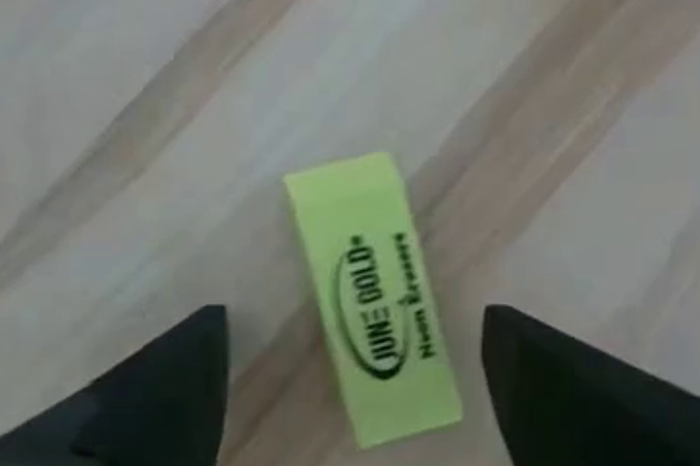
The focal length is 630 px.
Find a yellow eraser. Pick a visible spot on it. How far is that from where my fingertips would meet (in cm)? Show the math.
Where the fingertips would meet: at (359, 336), depth ≈ 11.0 cm
Yellow eraser: at (350, 203), depth ≈ 11.1 cm
Ahead = object depth - fingertip depth = 11.1 - 11.0 = 0.1 cm
Right of the fingertips ≈ -0.2 cm
Down from the fingertips ≈ -2.3 cm
Total distance = √(ahead² + right² + down²) = √(0.1² + (-0.2)² + (-2.3)²) = 2.3 cm
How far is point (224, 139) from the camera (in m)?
0.110
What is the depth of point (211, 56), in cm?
11.1
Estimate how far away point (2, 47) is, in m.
0.107
